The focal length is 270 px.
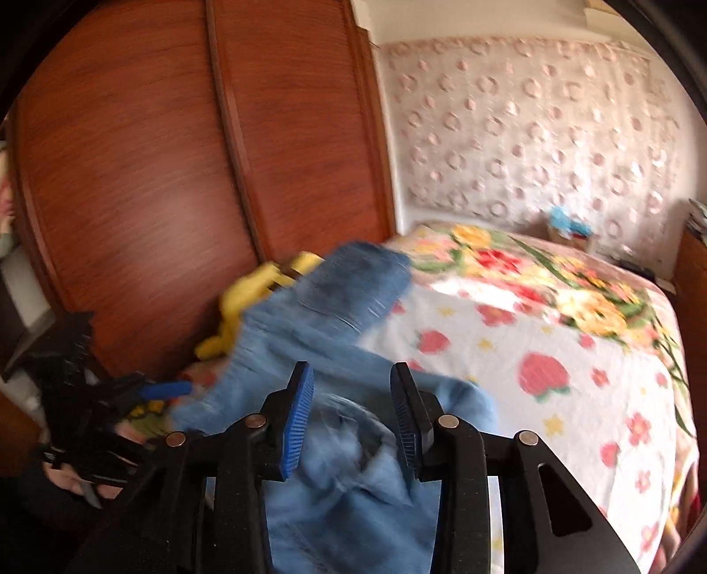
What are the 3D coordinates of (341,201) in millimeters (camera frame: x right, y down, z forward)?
(-40, -431, 1126)

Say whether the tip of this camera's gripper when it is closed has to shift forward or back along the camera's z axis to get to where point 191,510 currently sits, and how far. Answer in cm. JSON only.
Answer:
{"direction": "back", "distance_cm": 8.2}

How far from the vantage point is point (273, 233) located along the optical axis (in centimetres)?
92.9

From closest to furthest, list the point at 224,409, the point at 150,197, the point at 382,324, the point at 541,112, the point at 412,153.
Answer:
the point at 224,409 < the point at 382,324 < the point at 150,197 < the point at 541,112 < the point at 412,153

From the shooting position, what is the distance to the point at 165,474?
0.05m

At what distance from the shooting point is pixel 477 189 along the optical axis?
173.6 centimetres

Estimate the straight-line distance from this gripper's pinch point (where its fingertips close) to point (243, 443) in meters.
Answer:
0.07

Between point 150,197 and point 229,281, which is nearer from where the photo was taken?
point 150,197

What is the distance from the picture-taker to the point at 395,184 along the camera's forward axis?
2173 mm

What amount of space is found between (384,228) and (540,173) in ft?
3.84

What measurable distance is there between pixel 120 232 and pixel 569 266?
165.1 centimetres

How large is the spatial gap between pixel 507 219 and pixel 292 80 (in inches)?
64.97

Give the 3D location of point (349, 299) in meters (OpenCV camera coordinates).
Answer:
(-0.002, -0.006, 0.458)

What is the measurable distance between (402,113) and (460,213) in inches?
35.63

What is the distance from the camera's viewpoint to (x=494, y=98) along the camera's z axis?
125.1 cm

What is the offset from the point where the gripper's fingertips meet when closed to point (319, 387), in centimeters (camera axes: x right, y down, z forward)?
(-4.2, 7.3, 21.5)

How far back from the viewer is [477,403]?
26.1cm

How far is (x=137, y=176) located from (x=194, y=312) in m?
0.47

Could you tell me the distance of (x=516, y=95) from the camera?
3.741 feet

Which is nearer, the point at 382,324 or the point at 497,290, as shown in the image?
the point at 382,324

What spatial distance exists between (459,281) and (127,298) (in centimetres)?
104.7

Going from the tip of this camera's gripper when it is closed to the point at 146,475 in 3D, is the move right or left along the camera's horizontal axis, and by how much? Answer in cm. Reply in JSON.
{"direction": "left", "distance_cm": 5.8}

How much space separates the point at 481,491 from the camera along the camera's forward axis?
0.163 ft

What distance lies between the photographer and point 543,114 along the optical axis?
3.635ft

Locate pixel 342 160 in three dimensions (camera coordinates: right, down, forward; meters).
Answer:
(-0.035, -0.599, 1.060)

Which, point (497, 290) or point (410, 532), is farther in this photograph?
point (497, 290)

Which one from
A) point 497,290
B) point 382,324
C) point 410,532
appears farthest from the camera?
point 497,290
